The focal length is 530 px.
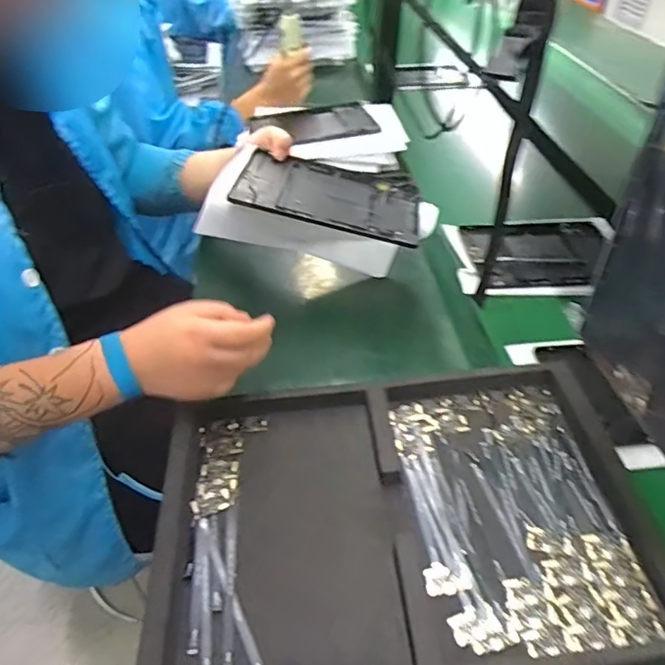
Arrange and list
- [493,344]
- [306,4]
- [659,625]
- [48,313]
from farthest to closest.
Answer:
[306,4], [493,344], [48,313], [659,625]

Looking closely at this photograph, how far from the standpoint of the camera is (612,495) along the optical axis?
49.4cm

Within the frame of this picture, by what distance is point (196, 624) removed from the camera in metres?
0.430

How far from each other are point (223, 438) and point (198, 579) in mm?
149

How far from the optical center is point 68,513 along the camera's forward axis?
694mm

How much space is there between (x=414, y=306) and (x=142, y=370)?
0.381 meters

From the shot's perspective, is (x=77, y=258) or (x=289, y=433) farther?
(x=77, y=258)

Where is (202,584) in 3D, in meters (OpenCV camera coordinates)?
(-0.112, 0.217, 0.454)

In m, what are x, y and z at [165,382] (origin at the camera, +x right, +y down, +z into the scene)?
(-0.168, 0.051, 0.538)

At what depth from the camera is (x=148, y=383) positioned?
0.542 m

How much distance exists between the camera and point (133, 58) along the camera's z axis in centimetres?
92.3

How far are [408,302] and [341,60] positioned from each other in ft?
3.297

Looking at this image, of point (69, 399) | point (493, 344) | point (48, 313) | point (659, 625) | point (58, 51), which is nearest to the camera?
point (659, 625)

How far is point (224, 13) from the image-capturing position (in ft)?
5.742

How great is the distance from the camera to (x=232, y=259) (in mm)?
772

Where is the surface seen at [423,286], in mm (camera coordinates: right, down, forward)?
(130, -65, 766)

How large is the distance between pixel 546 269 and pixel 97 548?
765mm

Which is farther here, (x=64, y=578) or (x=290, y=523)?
(x=64, y=578)

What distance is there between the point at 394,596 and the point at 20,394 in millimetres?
386

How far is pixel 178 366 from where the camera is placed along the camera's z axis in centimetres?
52.3

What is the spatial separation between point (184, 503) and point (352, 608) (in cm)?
18.4

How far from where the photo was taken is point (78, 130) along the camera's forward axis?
70.8cm

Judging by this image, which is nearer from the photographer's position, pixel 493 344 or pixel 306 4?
pixel 493 344
